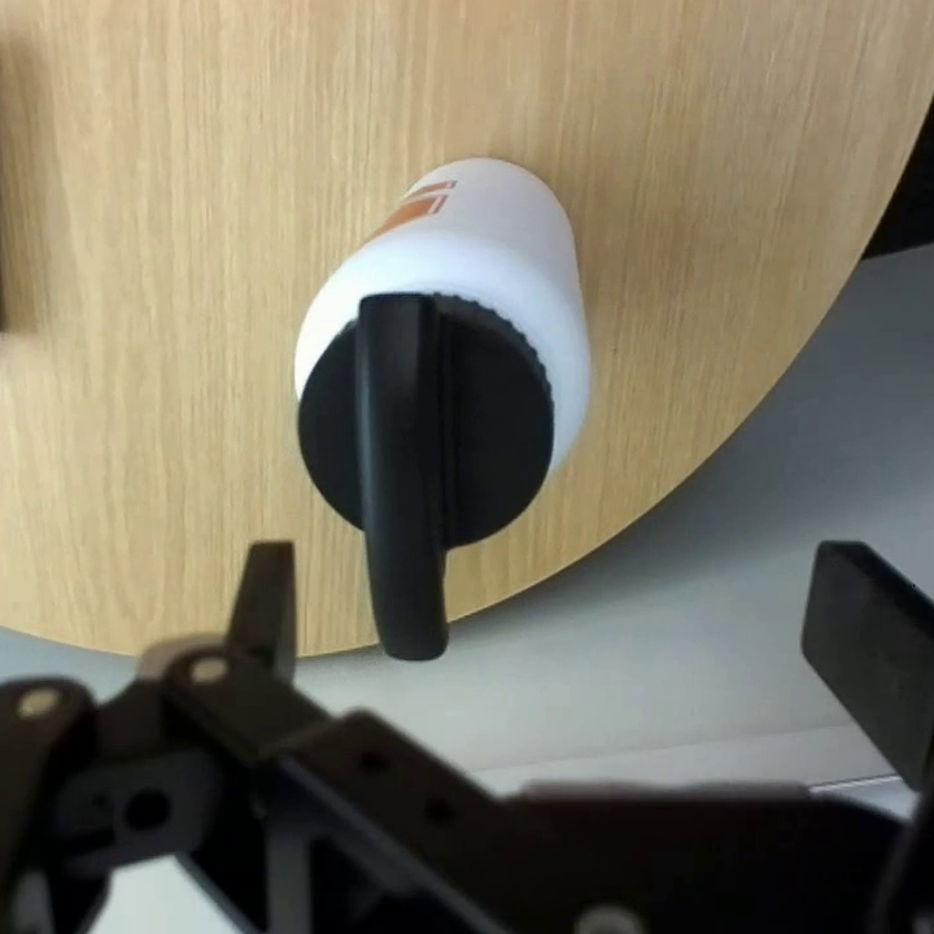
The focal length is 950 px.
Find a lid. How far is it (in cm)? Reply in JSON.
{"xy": [428, 391], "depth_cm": 21.9}
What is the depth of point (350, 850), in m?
0.085
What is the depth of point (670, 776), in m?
0.464
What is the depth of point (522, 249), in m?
0.274
